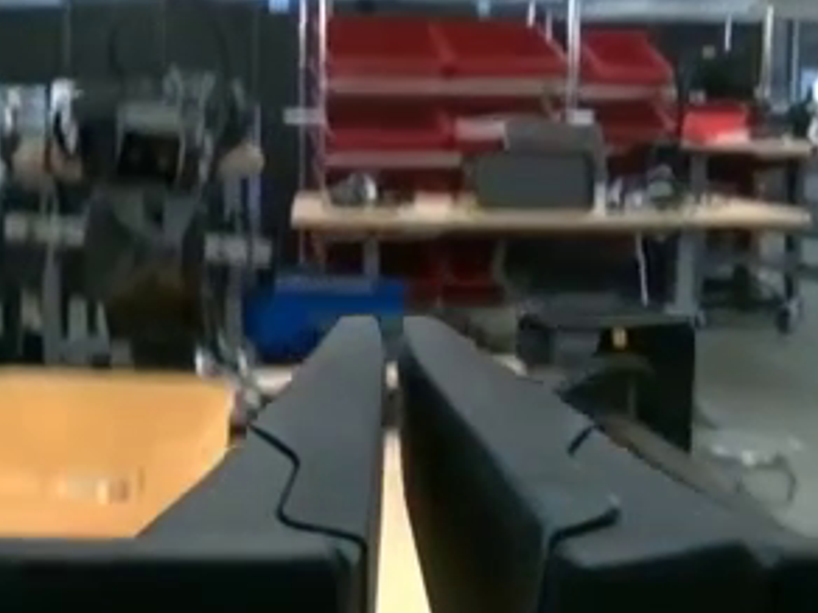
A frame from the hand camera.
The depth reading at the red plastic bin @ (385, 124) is 360.2 centimetres.
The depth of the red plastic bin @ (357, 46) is 359.8 centimetres.
